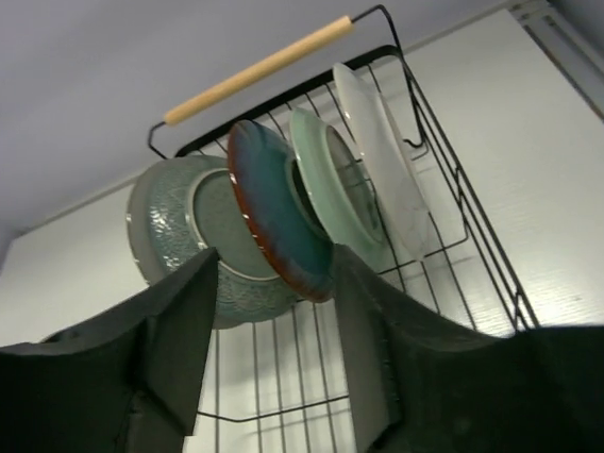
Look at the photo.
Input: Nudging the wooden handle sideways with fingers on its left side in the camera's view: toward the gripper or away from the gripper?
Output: away from the gripper
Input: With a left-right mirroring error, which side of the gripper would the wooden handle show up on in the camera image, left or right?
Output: left
